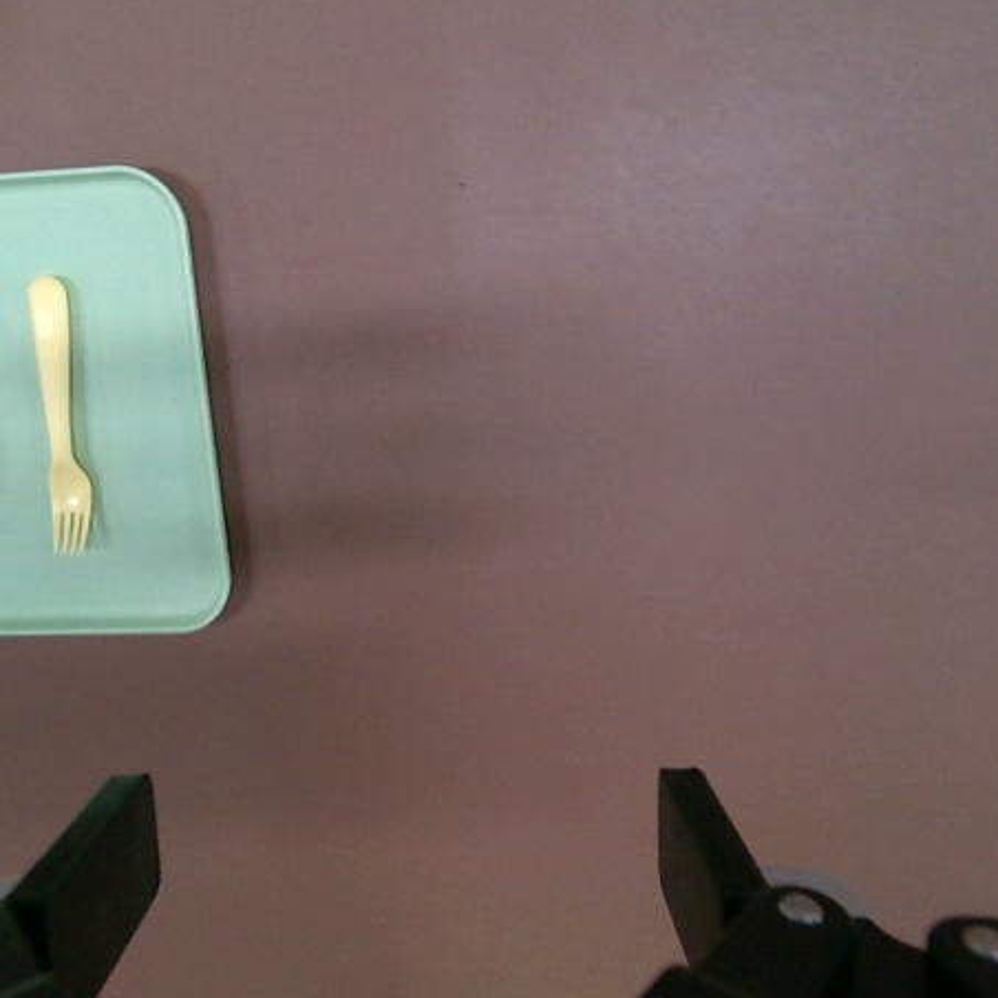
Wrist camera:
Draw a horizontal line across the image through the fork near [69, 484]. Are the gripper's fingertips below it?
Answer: Yes.
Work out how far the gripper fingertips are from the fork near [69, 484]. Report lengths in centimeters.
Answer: 40.3 cm.
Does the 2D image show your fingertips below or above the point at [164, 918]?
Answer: Above.
